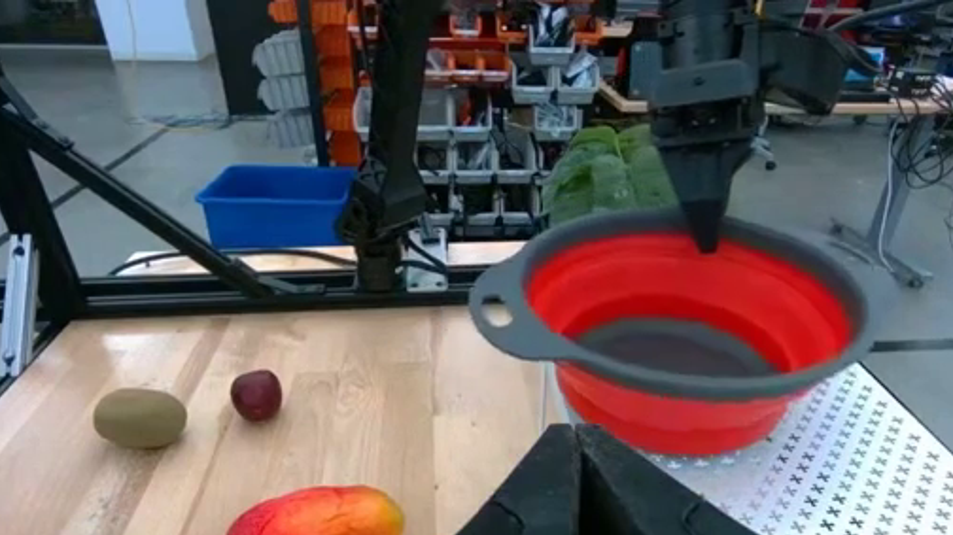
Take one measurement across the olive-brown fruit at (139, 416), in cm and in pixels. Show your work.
True size ≈ 4.8 cm
Endpoints: (136, 446), (143, 390)
Size in pixels = sqrt((143 - 136)^2 + (446 - 390)^2) = 56 px
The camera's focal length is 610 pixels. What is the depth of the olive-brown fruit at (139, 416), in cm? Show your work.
Distance = focal length * true size / size in pixels = 610 * 4.8 / 56 = 52.3 cm
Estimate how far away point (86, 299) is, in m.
0.71
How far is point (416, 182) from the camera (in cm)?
69.8
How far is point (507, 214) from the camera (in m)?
2.42
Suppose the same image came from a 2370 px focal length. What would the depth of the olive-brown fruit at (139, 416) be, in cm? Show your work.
Distance = focal length * true size / size in pixels = 2370 * 4.8 / 56 = 203.1 cm
